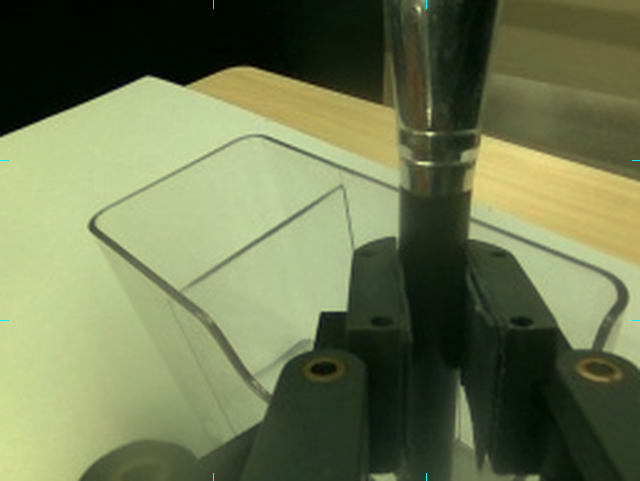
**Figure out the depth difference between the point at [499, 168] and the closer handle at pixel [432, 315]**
It's 26.8 centimetres deeper.

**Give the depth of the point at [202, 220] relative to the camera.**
Approximately 17.8 centimetres.

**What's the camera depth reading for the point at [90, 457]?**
That's 21.5 centimetres.

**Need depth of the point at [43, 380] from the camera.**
The depth is 25.1 centimetres.

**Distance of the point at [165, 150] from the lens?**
Its depth is about 41.1 centimetres.

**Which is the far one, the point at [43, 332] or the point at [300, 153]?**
That's the point at [43, 332].

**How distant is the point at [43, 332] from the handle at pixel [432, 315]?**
About 24.3 centimetres apart.

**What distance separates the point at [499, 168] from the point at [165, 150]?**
Best guess: 24.0 centimetres.

